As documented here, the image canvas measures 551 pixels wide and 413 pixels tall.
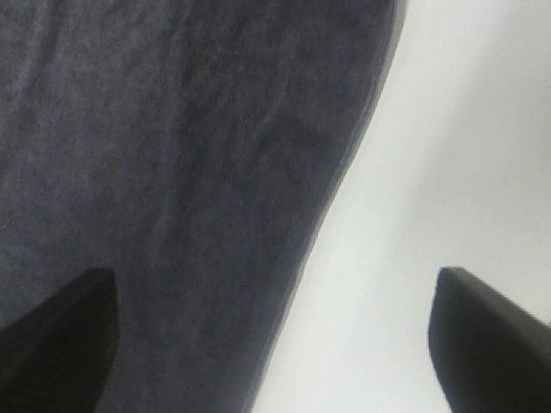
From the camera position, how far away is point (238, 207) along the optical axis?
30.7 cm

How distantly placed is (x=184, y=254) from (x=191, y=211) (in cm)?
2.8

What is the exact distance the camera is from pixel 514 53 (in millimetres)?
262

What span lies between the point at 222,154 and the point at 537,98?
0.170 m

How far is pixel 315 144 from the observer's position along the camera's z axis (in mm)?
290

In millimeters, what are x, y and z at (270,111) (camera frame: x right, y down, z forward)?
(-3, -54, 290)

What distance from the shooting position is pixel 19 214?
0.333 m

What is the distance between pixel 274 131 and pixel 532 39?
5.49 inches

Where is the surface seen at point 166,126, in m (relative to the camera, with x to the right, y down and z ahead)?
(-0.064, -0.047, 0.302)

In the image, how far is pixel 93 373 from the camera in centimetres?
10.8

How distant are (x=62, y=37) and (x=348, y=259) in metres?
0.210

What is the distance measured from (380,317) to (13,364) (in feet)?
0.837

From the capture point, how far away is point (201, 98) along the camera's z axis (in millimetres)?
294

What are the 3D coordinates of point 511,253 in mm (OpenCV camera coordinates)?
(128, 25, 288)

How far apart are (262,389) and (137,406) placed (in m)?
0.084

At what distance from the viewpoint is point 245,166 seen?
300mm

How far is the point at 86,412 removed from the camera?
10.7cm

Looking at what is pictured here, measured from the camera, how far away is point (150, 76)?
0.296 meters
